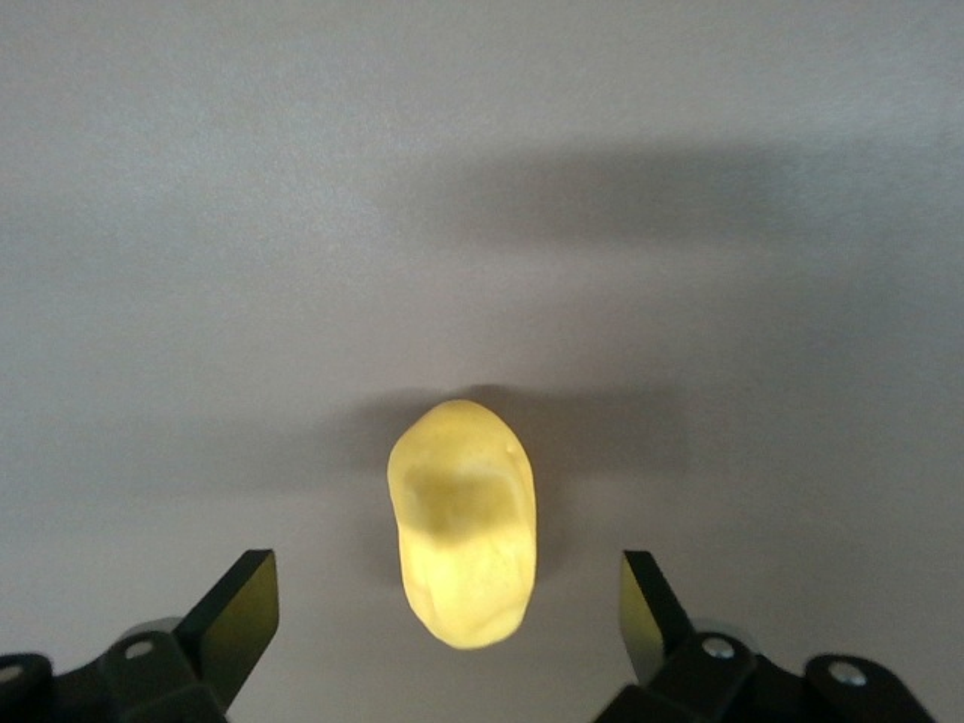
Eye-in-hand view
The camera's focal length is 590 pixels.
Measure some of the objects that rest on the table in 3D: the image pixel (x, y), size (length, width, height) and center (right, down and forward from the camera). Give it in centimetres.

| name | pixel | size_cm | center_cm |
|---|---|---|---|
| yellow potato | [461, 481] | [7.4, 4.4, 5.1] | [-0.4, 4.9, 19.9] |

